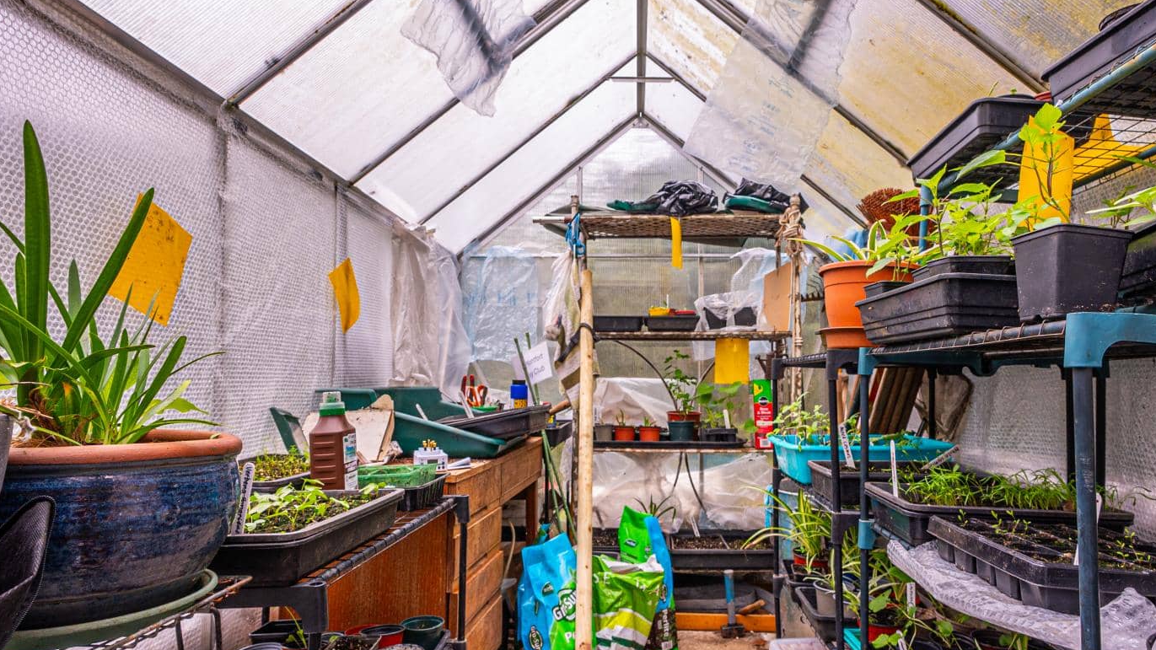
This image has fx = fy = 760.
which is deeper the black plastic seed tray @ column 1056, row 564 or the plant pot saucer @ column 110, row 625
the black plastic seed tray
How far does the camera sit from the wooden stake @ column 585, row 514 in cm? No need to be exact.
approximately 270 cm
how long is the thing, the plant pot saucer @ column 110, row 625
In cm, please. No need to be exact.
approximately 26 cm
